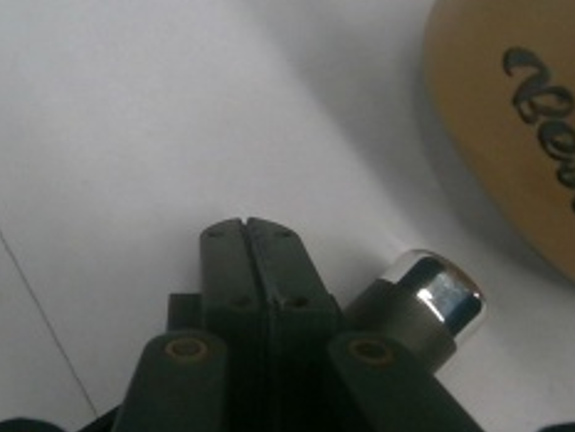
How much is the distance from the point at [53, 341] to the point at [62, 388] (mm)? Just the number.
10
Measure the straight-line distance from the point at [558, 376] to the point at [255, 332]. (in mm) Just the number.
77
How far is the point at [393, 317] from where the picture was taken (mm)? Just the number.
84
